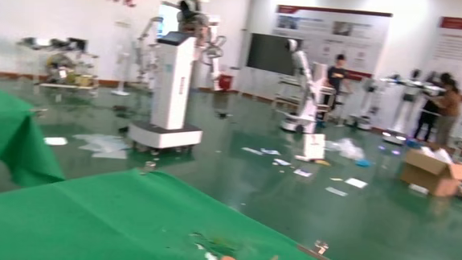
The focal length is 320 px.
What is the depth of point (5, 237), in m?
0.53
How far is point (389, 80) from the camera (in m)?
5.66
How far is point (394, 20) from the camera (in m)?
5.76
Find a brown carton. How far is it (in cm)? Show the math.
Pixel: (441, 177)
Edges: (431, 193), (440, 161)
Size in the image = sqrt((440 - 431)**2 + (193 - 161)**2) = 33 px
True size ~ 39.1 cm
Depth = focal length * true size / size in the image = 320 * 39.1 / 33 = 379.2 cm
